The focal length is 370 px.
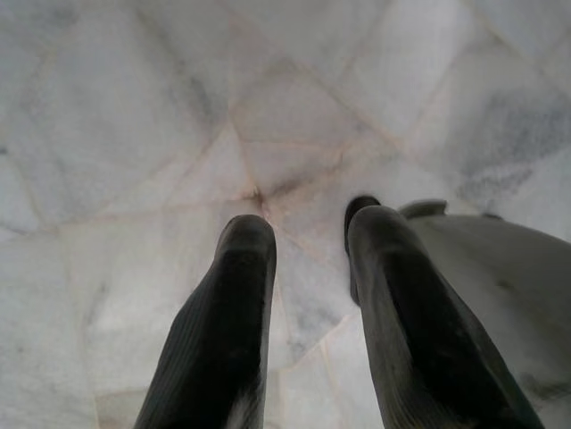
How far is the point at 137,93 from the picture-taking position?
0.63 metres

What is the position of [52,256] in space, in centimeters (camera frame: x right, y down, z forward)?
(-42.8, 8.1, 65.8)

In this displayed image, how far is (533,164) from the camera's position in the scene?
0.63 meters

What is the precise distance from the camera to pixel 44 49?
62.9cm

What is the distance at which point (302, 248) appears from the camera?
0.64 m

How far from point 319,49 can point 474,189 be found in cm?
36.2

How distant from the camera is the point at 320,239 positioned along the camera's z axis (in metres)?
0.64

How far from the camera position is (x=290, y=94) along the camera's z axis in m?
0.63

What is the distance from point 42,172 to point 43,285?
0.21 metres

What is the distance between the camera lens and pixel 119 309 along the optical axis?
664 mm

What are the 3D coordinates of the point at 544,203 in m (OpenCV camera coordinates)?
(0.455, -0.014, 0.634)

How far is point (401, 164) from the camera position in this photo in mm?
631

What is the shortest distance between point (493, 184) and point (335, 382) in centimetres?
45.4

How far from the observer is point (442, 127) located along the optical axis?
62.8cm

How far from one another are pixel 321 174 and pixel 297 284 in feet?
0.65

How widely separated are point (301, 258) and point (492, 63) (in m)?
0.47

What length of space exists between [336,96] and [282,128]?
0.11m

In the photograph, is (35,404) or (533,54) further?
(35,404)

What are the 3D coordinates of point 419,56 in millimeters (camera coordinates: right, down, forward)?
(229, -267, 622)
